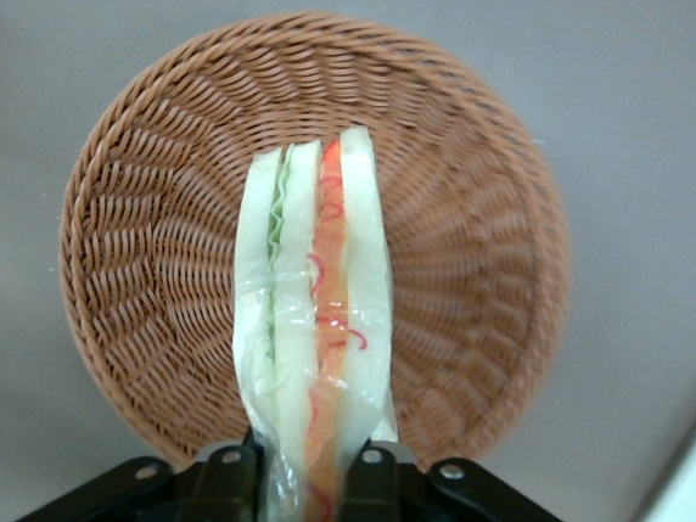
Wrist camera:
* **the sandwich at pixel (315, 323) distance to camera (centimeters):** 13.2
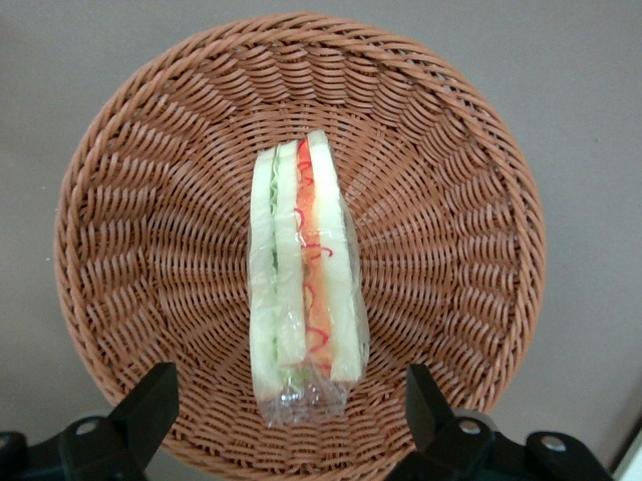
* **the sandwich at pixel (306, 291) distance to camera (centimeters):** 17.4
